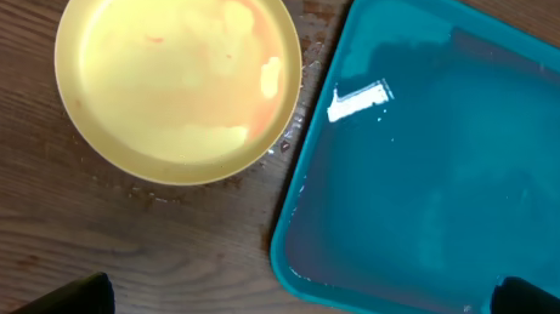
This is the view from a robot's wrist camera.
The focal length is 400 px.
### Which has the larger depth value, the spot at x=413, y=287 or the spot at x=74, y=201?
The farther one is the spot at x=413, y=287.

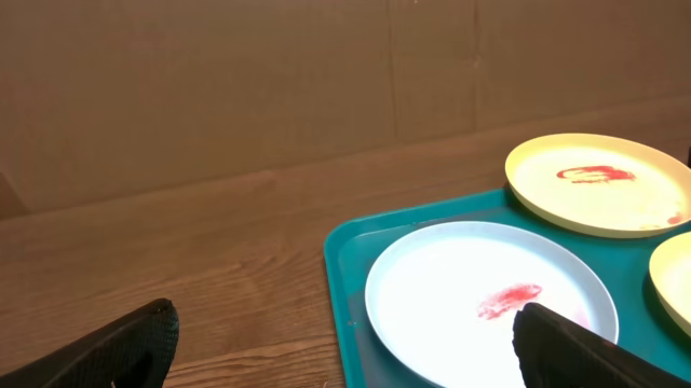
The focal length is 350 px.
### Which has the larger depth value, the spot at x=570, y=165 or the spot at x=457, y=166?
The farther one is the spot at x=457, y=166.

